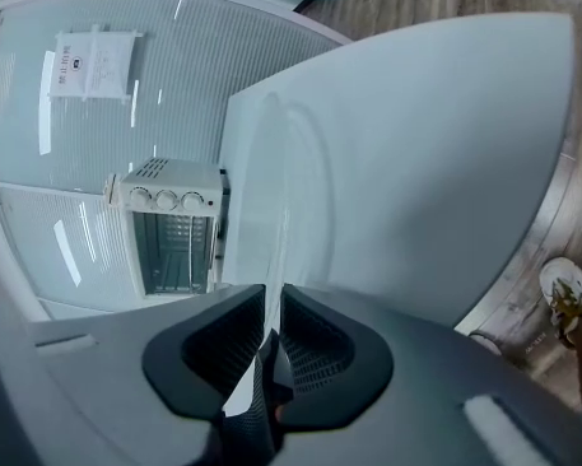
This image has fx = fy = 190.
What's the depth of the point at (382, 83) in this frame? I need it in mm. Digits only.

67

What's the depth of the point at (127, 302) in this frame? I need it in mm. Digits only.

1208

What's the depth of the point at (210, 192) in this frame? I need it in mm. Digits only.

418

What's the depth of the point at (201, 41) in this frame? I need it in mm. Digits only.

529

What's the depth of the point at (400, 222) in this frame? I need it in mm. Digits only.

71

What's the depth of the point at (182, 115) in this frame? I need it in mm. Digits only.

701

